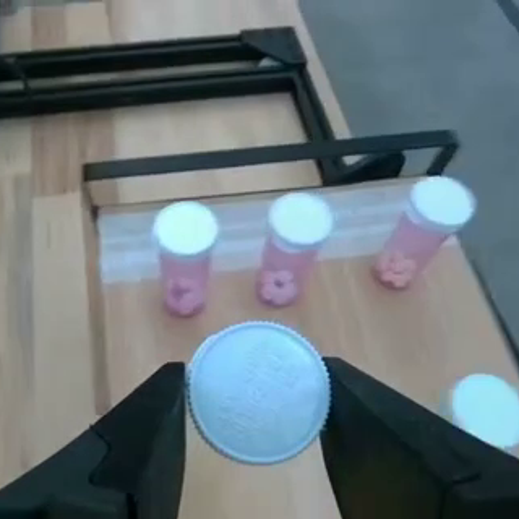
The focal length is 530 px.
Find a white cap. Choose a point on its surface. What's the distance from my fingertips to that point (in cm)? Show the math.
Where the fingertips would meet: pixel (251, 383), depth ≈ 10.9 cm
White cap: pixel (260, 378), depth ≈ 9.1 cm
Forward = object depth - fingertip depth = 9.1 - 10.9 = -1.8 cm
Right of the fingertips ≈ 0.0 cm
Down from the fingertips ≈ -0.4 cm
Distance = √(forward² + right² + down²) = √((-1.8)² + 0.0² + (-0.4)²) = 1.8 cm
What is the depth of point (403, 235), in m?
0.244
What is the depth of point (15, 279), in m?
0.439
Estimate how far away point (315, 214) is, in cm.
22.1
